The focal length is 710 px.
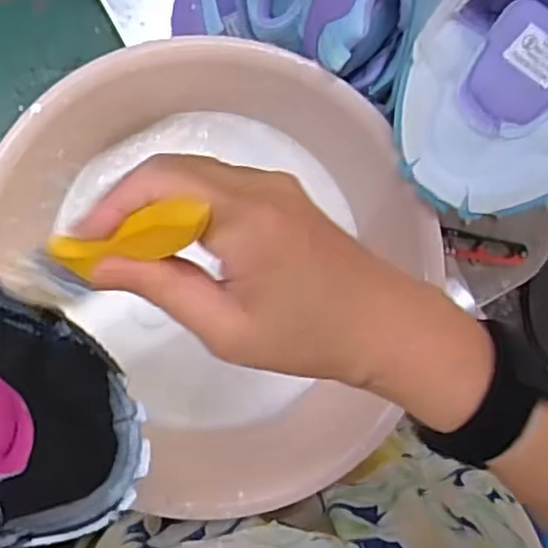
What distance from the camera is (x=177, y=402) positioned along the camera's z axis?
22.15 inches

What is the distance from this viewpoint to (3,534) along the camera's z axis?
0.982 feet

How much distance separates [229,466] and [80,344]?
21.7cm

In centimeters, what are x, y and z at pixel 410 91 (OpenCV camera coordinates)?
(8.6, -11.6, 45.5)

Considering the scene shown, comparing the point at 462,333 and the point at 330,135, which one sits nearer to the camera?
the point at 462,333

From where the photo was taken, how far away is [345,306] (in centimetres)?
28.0

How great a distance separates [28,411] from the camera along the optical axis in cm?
36.3

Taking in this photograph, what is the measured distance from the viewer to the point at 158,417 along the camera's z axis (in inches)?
22.03

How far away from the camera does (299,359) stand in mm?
279

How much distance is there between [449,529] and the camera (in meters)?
0.517

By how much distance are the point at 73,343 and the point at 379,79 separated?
0.274m

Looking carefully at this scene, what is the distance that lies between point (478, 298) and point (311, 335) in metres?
0.372

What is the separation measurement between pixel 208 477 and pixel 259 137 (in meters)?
0.268

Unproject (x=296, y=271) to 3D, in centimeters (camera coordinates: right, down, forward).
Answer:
(0.8, -0.1, 26.6)

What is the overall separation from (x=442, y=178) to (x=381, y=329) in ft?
0.707

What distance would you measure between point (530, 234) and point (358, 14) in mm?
270

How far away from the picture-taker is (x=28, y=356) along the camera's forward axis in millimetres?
373

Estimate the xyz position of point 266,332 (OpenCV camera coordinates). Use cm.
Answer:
(-0.3, 2.2, 27.2)

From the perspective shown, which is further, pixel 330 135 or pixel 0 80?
pixel 0 80

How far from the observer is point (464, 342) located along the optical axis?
0.977 ft

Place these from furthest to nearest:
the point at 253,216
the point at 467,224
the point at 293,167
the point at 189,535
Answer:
1. the point at 467,224
2. the point at 293,167
3. the point at 189,535
4. the point at 253,216

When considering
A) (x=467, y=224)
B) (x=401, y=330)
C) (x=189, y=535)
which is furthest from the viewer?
(x=467, y=224)

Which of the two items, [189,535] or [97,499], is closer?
[97,499]
